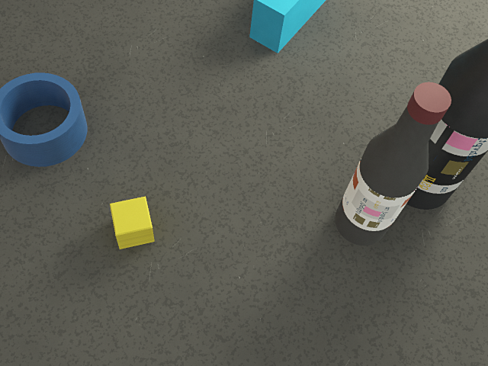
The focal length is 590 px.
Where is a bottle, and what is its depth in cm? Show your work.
Position in the image: (391, 168)
Endpoints: (367, 144), (421, 181)
Size in the image = √((421 - 367)² + (181 - 144)²) = 65 px
Actual size ≈ 5.8 cm
Depth = focal length · actual size / size in the image = 590 · 5.8 / 65 = 52.6 cm
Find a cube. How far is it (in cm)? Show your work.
Position in the image: (132, 223)
Endpoints: (127, 200), (136, 244)
Size in the image = √((136 - 127)² + (244 - 200)²) = 45 px
Actual size ≈ 4.9 cm
Depth = focal length · actual size / size in the image = 590 · 4.9 / 45 = 64.2 cm
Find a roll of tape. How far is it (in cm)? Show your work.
Position in the image: (33, 97)
Endpoints: (43, 73), (43, 166)
Size in the image = 166 - 73 = 93 px
Actual size ≈ 10.8 cm
Depth = focal length · actual size / size in the image = 590 · 10.8 / 93 = 68.5 cm
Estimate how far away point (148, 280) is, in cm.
61.5
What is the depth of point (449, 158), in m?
0.585
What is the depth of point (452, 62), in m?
0.540
